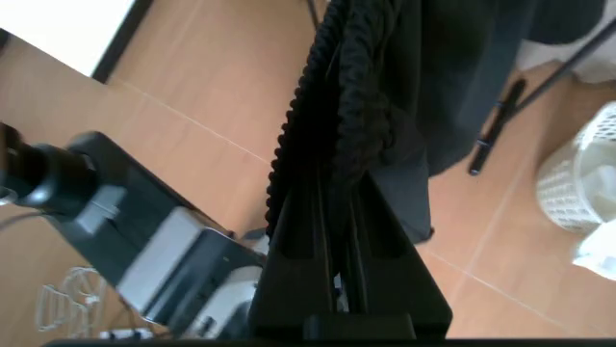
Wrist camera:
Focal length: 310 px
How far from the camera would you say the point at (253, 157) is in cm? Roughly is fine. 138 cm.
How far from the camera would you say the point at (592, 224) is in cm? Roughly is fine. 83 cm.
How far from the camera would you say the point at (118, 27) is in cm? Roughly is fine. 160 cm.
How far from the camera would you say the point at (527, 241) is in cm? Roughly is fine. 111 cm.
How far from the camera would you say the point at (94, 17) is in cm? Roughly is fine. 164 cm.
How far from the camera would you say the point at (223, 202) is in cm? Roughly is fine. 137 cm.
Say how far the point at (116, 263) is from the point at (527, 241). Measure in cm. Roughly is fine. 126 cm.
